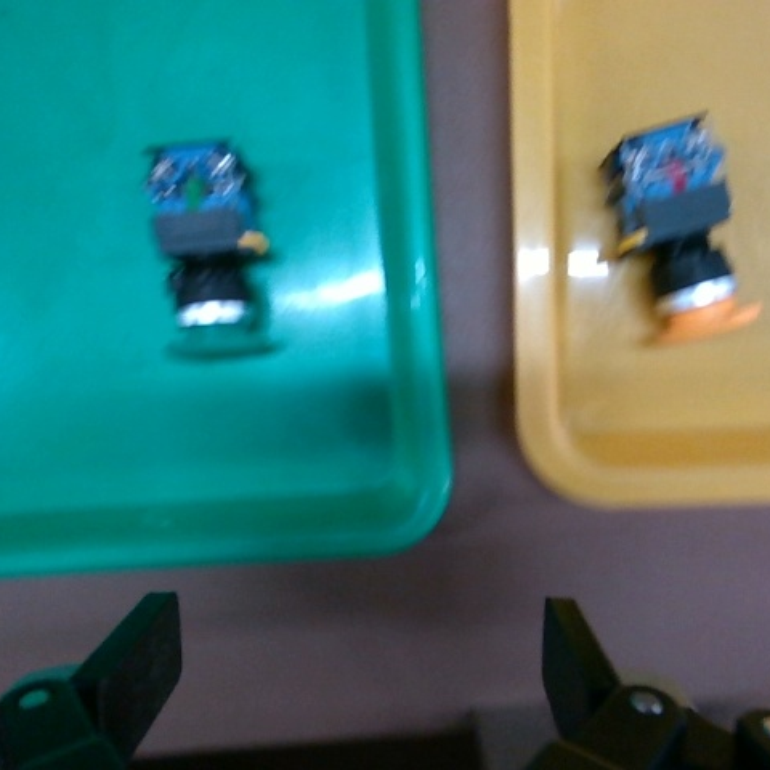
Q: Going by the photo, to move the yellow tray seen at (769,413) to where the matching green plastic tray seen at (60,445) is, would you go right or left?
A: Left.
Q: Would the fingertips end up beyond the matching green plastic tray seen at (60,445) if the gripper moved forward exactly 4.3 centimetres? Yes or no?
A: No.
